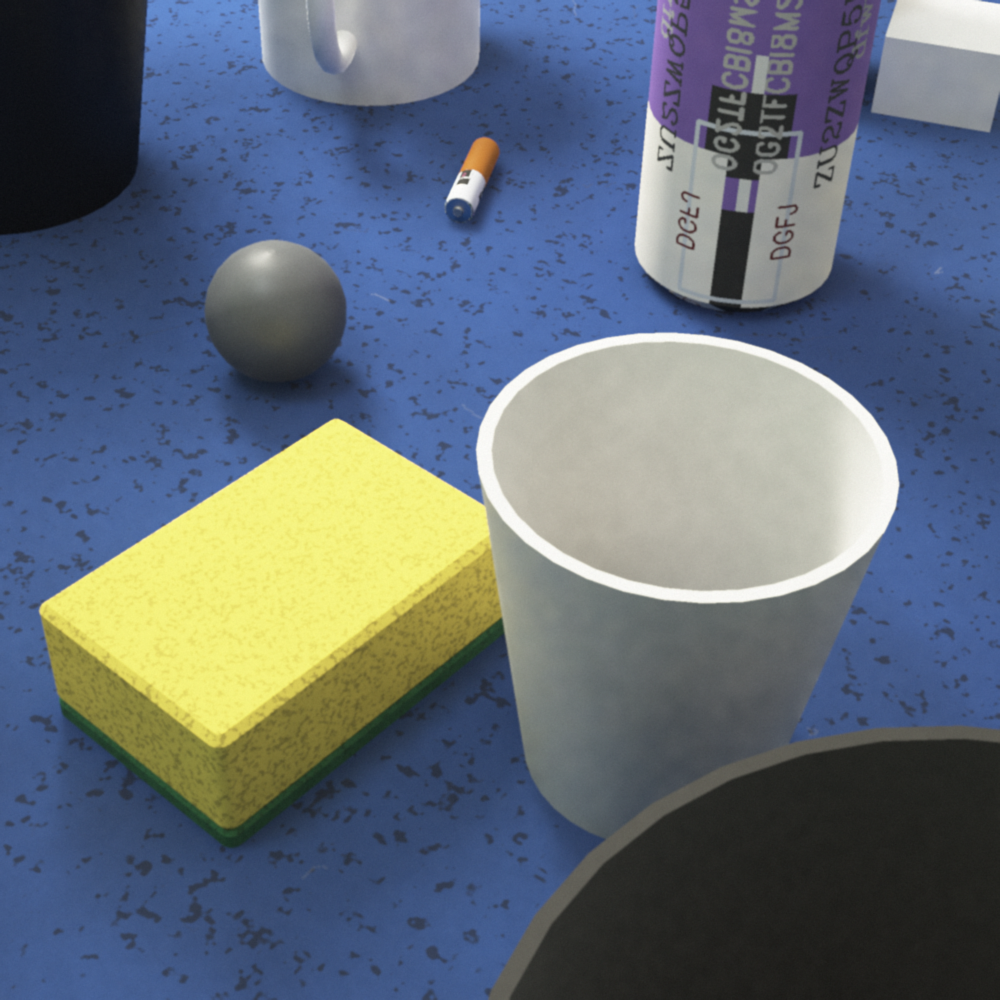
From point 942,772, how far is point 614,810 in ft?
0.33

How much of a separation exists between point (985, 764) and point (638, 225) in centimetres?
30.3

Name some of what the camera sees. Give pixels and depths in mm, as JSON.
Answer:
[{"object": "sponge", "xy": [276, 627], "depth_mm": 383}, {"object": "battery", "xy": [472, 180], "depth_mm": 591}]

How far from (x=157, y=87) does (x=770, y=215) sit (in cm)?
26.9

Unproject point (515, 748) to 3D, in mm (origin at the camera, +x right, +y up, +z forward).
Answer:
(4, -61, 407)

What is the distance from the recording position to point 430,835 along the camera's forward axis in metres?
0.39

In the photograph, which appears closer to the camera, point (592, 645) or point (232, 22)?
point (592, 645)

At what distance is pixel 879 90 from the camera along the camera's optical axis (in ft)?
2.14

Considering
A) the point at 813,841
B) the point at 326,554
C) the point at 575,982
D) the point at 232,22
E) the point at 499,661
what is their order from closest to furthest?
the point at 575,982, the point at 813,841, the point at 326,554, the point at 499,661, the point at 232,22

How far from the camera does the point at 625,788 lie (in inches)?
14.51

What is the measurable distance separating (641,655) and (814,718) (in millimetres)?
103

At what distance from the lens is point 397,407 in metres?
0.51

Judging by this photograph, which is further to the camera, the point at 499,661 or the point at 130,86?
the point at 130,86

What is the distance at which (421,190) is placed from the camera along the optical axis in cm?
60.4

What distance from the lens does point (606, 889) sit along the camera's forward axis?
0.27m

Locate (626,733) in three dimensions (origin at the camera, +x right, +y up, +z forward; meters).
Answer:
(0.027, -0.049, 0.352)

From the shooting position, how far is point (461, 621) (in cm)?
41.4

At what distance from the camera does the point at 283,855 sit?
382 millimetres
